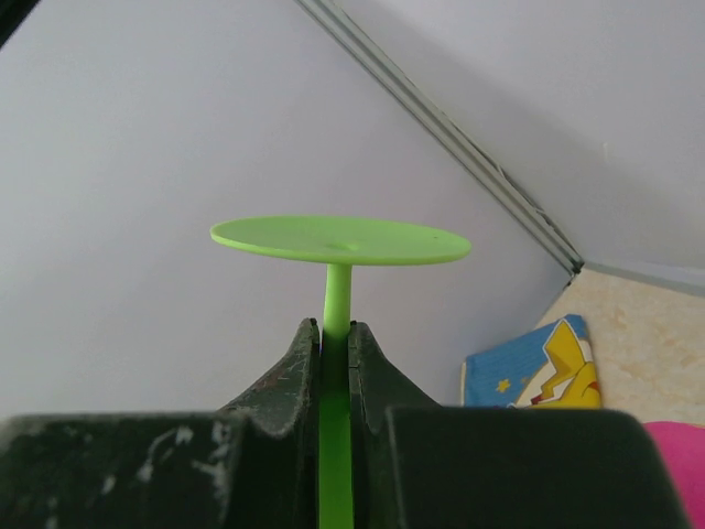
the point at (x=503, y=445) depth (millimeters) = 32
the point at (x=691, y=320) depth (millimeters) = 563
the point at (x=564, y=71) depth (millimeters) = 455
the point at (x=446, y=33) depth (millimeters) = 536
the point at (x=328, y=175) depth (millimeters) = 719
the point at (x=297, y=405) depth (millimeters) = 78
